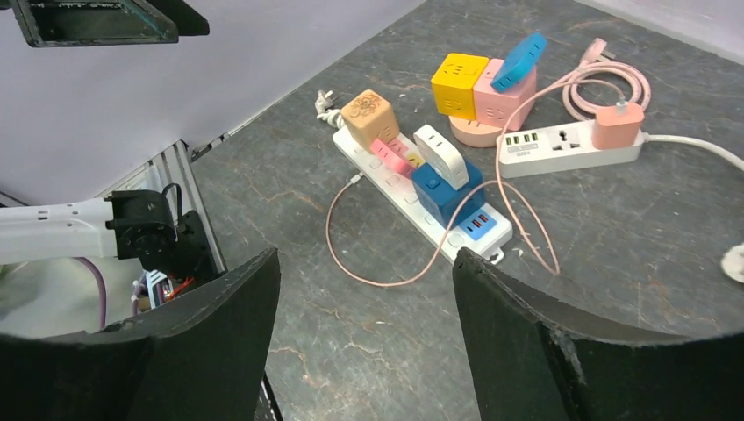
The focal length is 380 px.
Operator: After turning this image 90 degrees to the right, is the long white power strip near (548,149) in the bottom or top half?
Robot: bottom
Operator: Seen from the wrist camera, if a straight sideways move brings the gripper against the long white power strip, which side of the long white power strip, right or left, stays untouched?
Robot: right
